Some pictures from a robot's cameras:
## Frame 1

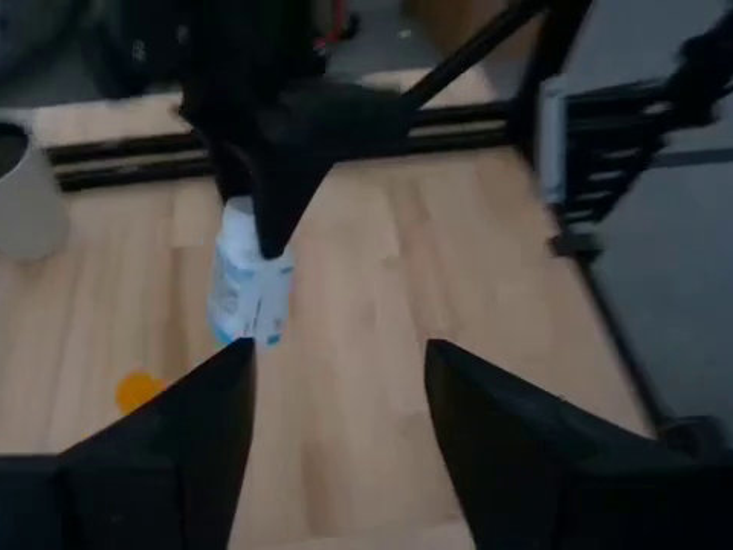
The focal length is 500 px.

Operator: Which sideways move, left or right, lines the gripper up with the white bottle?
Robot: left
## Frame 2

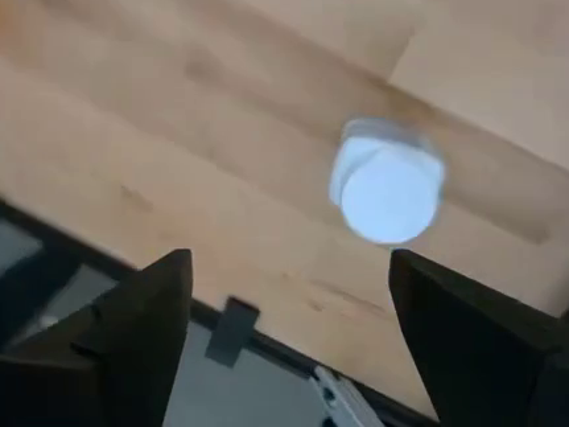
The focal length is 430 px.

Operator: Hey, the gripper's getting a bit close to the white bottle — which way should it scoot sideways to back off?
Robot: left
